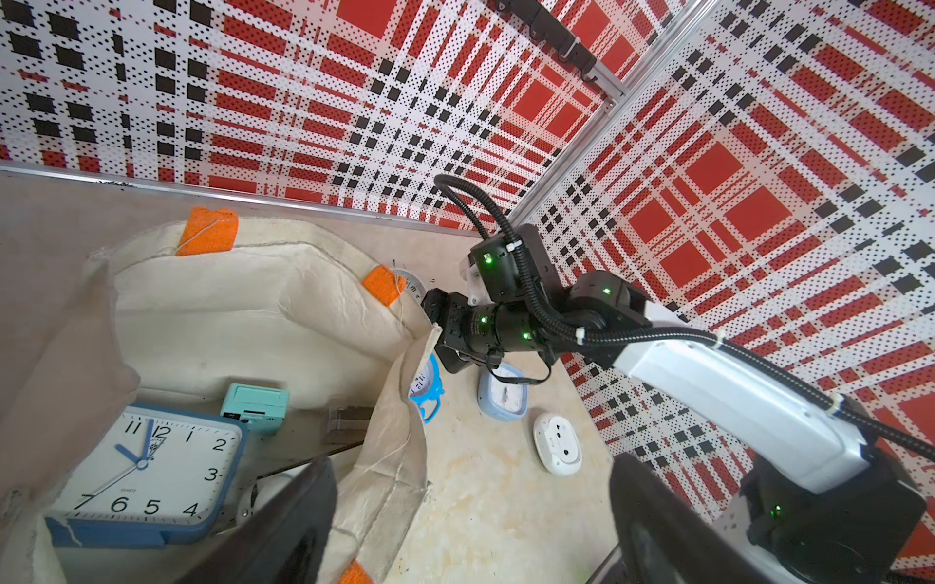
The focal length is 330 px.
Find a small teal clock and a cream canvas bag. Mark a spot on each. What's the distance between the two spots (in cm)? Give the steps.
Small teal clock: at (255, 406), depth ≈ 35.4 cm
Cream canvas bag: at (263, 304), depth ≈ 35.3 cm
Gap in the image plane ≈ 10.4 cm
Depth gap = 35.4 - 35.3 = 0.1 cm
Distance = √(gap in the image plane² + depth gap²) = √(10.4² + 0.1²) = 10.4 cm
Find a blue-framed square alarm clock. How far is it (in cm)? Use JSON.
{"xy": [146, 476], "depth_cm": 30.2}
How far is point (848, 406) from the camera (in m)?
0.254
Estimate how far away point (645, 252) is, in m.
0.733
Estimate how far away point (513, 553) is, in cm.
48.7
